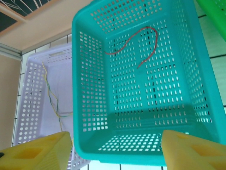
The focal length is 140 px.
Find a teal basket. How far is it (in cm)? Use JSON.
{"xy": [88, 106], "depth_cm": 32.7}
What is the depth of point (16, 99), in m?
0.631
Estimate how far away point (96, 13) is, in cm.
35.4
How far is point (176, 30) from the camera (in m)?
0.306
